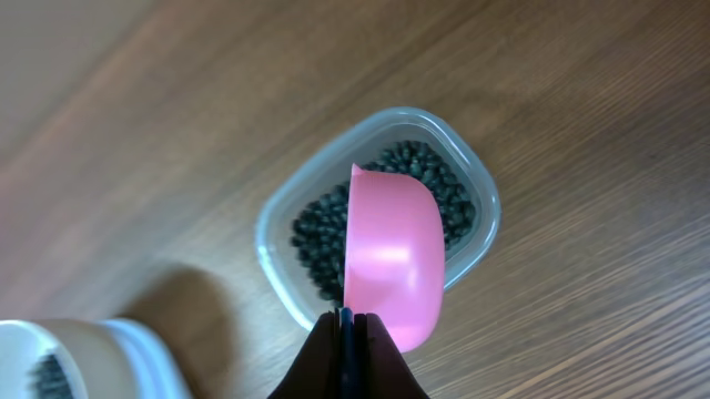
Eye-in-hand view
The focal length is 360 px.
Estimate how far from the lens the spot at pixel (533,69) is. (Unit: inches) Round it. About 11 in from the camera.
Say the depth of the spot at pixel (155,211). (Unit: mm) Approximately 381 mm.
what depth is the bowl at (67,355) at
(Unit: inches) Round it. 11 in, roughly.
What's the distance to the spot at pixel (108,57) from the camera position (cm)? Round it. About 41 cm from the camera.
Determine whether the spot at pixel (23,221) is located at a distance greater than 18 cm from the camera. Yes.
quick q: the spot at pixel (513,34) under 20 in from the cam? Yes.
